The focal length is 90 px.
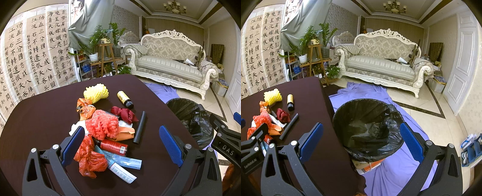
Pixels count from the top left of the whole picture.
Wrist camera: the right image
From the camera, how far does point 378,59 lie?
156.1cm

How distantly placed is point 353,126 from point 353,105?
0.105 meters

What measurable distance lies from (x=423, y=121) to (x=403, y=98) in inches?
21.39

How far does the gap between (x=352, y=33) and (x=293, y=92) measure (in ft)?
14.577

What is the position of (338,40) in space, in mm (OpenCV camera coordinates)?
(-827, -1954, 2697)

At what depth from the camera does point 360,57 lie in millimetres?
1581

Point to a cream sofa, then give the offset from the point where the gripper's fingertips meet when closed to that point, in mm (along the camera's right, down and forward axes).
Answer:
[384, 63], offset (371, -609, 1325)

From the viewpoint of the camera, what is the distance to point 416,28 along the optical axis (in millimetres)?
3309

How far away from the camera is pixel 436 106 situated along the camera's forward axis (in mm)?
1339

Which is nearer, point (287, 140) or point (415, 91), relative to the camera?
point (287, 140)

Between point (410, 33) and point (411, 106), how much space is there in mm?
4634

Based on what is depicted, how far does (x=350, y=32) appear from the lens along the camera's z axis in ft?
11.288

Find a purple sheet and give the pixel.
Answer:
[391,173]

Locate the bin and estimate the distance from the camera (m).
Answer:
[367, 128], 0.448 m

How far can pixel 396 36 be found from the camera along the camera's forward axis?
1737 mm

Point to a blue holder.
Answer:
[471,150]

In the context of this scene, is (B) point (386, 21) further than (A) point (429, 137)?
Yes

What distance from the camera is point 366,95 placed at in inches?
56.74

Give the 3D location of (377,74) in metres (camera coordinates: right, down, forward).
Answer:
(0.262, -0.409, 1.563)

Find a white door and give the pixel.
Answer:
[463,60]

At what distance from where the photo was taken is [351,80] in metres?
1.840

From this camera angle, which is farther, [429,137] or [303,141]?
[429,137]
